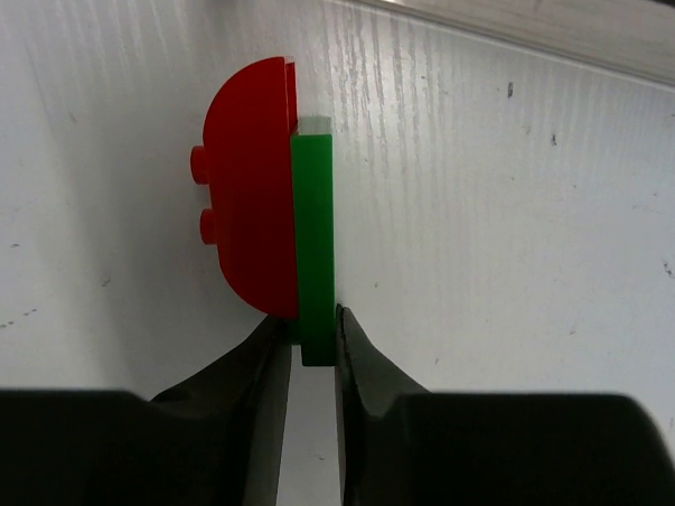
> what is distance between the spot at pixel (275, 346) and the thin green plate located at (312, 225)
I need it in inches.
Roughly 1.2 inches.
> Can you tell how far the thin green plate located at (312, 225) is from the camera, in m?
Roughly 0.109 metres.
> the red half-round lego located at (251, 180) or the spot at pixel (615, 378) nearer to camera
The red half-round lego located at (251, 180).
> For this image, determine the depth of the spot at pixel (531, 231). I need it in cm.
Roughly 14.9 centimetres.
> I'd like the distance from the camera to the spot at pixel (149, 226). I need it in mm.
Roughly 135 millimetres.
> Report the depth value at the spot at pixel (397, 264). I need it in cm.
Roughly 14.9 centimetres.
